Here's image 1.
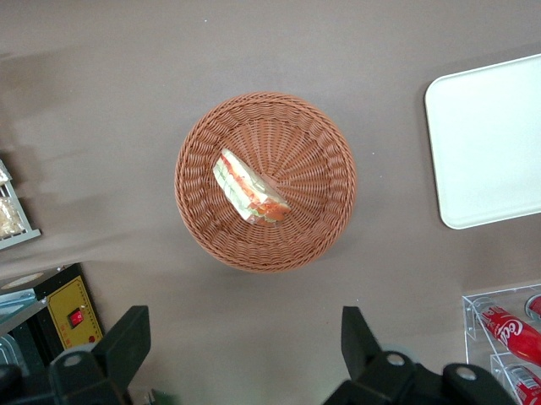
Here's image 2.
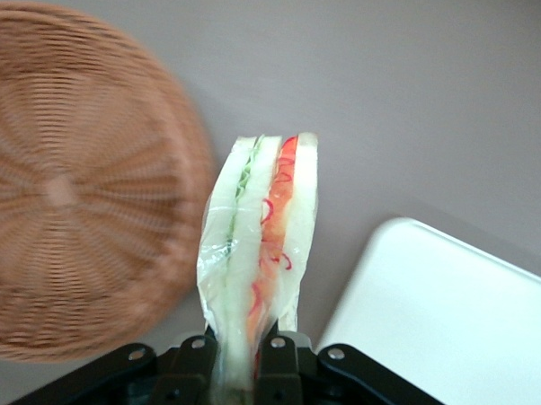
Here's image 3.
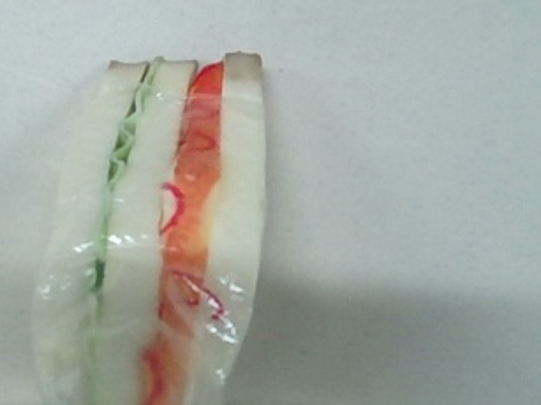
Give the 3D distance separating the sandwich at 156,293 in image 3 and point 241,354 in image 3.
0.078 meters
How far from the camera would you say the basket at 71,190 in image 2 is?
0.322 meters
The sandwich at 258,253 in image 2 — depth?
0.140 meters
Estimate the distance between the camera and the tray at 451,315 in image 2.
0.353 meters
